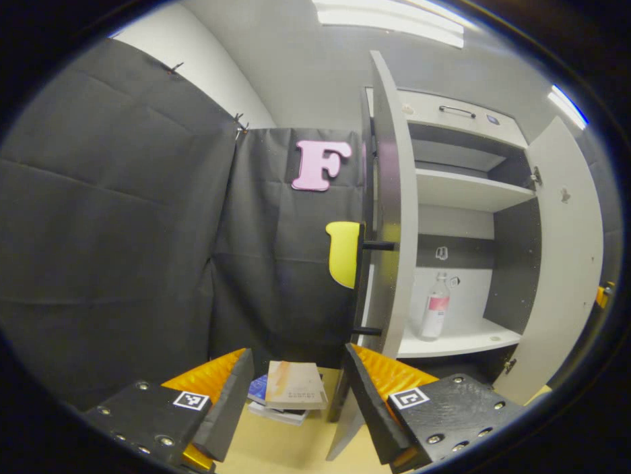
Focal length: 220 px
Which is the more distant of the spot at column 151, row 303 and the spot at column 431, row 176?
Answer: spot at column 151, row 303
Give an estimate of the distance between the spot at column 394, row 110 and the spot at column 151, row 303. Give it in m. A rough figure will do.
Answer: 0.86
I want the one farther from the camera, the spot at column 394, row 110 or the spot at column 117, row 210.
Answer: spot at column 117, row 210
